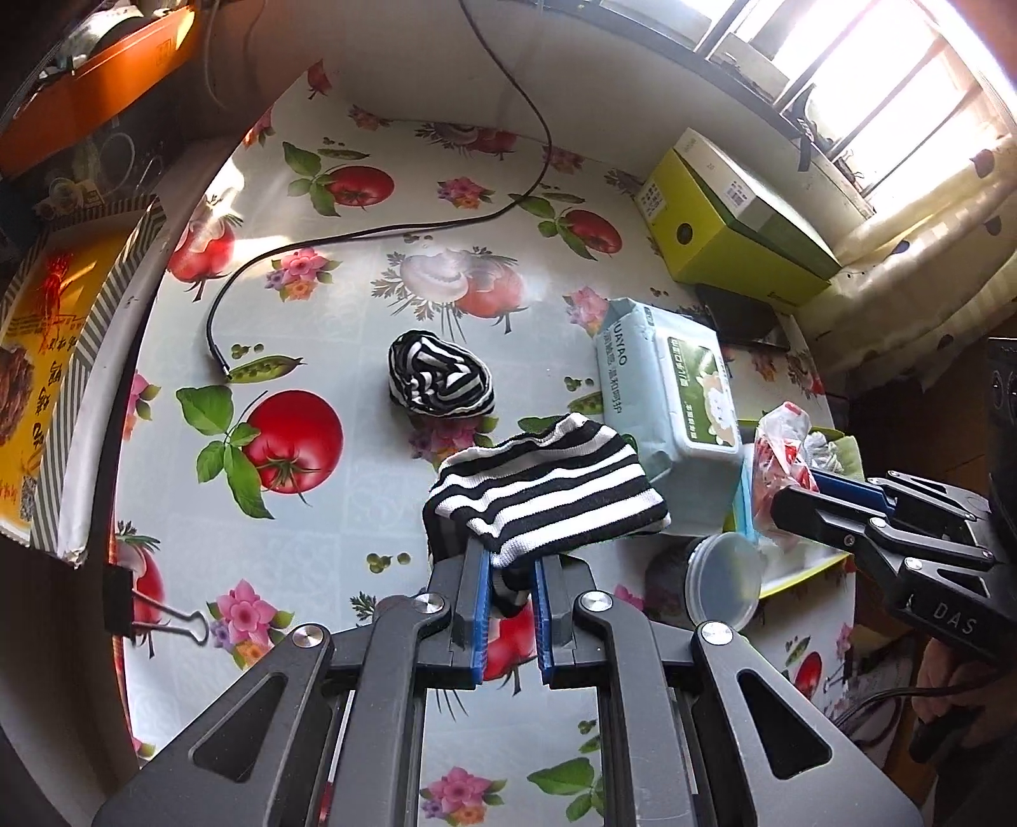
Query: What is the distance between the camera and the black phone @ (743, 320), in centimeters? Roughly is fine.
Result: It's 40 centimeters away.
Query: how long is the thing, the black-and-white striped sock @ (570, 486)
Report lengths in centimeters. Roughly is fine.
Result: 7 centimeters or so.
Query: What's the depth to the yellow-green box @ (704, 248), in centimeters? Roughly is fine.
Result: About 34 centimeters from the camera.
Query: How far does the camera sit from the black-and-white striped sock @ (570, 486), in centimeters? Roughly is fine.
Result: About 11 centimeters from the camera.
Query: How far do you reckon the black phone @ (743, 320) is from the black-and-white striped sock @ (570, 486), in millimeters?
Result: My estimate is 420 millimeters.
